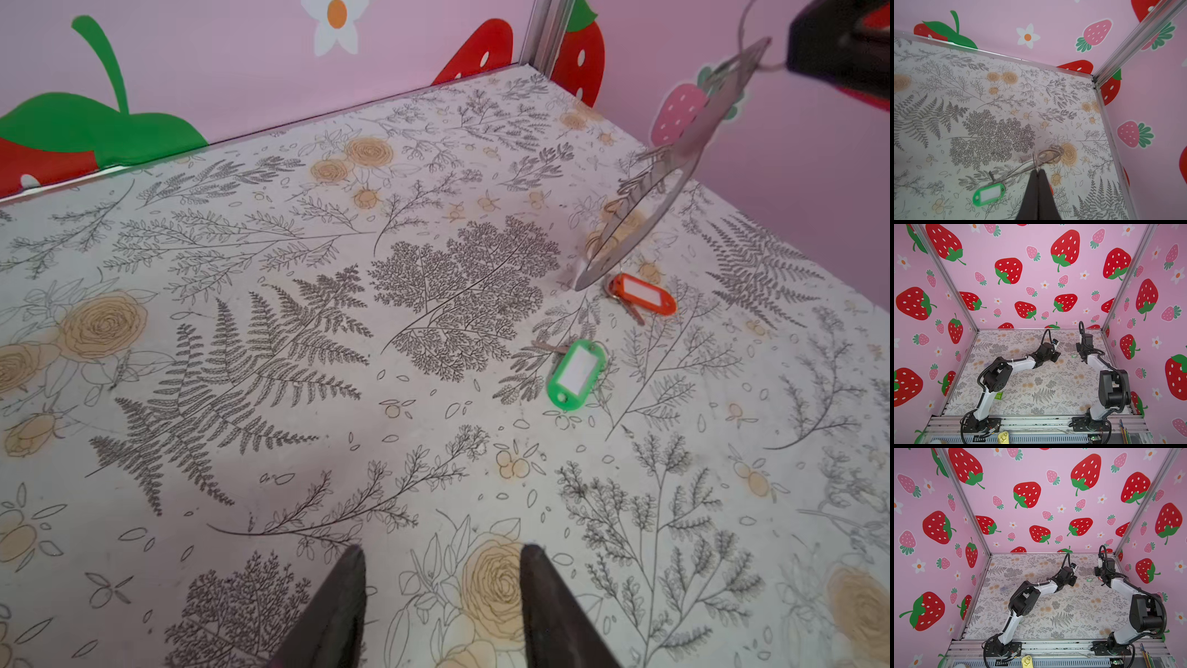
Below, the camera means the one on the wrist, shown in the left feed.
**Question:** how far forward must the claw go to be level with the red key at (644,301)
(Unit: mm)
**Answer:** 186mm.

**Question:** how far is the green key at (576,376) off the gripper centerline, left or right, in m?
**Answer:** Right 0.08m.

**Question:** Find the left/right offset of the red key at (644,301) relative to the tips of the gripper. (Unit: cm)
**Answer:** Right 14cm.

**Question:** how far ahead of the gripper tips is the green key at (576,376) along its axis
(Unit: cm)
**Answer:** 13cm.

